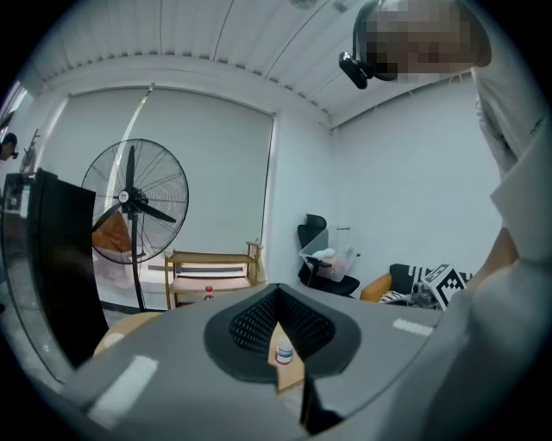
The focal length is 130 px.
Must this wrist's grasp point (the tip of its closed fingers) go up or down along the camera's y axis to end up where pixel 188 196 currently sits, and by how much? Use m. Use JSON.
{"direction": "up", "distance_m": 0.201}

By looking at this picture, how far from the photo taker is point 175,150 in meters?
1.059

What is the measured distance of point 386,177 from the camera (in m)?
1.228

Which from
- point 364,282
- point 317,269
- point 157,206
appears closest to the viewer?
point 157,206

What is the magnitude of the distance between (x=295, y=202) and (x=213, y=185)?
3.064 feet

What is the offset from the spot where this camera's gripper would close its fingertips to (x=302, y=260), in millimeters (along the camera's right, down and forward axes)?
(323, 446, 1434)

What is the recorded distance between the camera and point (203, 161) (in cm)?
121.1

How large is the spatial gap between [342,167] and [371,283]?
163.5 cm

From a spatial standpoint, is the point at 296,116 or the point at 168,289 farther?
the point at 296,116

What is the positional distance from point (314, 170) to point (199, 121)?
1560 millimetres

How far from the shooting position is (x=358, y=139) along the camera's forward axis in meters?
1.543

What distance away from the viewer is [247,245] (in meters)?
1.455

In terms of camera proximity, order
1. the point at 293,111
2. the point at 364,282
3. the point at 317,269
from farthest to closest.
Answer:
the point at 293,111, the point at 364,282, the point at 317,269

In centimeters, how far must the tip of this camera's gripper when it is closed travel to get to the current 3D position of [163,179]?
94.4

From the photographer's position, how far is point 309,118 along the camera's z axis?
65.67 inches

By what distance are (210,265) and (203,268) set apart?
0.083 m

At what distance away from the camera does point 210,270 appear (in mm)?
1300

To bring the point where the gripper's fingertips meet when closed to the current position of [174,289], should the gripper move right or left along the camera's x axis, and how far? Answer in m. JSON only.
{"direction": "left", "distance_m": 0.687}

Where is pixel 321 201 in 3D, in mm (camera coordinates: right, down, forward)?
(627, -251, 1711)

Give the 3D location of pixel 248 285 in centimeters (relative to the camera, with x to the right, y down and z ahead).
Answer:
(-22.4, 55.0, 101.1)

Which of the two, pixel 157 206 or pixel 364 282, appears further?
pixel 364 282

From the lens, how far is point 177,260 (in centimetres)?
71.5

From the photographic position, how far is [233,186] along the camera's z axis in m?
1.380

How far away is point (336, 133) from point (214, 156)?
1.965 meters

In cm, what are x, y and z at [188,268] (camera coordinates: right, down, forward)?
(-92.9, 51.6, 119.0)

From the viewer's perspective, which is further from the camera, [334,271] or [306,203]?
[306,203]

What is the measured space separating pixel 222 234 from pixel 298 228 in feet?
2.733
